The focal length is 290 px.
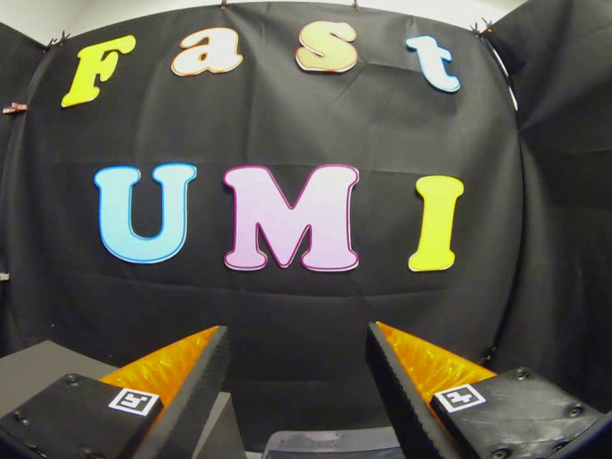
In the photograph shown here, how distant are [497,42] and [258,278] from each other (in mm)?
996

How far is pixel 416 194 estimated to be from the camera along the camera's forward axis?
0.556 meters

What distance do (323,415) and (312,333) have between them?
0.275 m

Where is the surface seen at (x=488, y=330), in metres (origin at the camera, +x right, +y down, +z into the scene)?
(0.451, 0.292, 0.576)

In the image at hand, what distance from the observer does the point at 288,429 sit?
56.4 cm

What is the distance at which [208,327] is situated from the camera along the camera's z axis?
1.828 feet

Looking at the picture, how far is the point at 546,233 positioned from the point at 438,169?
34.0 centimetres

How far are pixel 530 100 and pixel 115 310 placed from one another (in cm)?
118.7

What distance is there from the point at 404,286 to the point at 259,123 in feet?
1.569

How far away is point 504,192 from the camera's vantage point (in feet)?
1.873

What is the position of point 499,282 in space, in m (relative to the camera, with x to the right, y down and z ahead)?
(0.461, 0.151, 0.574)

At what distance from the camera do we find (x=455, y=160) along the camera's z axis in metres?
0.562

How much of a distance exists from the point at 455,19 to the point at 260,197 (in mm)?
864

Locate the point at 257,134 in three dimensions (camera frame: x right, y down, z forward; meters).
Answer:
(-0.096, -0.215, 0.539)

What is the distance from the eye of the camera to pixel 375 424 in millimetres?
570

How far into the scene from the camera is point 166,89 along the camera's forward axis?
1.749 feet

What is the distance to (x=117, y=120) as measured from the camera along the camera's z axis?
0.533m

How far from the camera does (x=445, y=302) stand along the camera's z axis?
0.567m
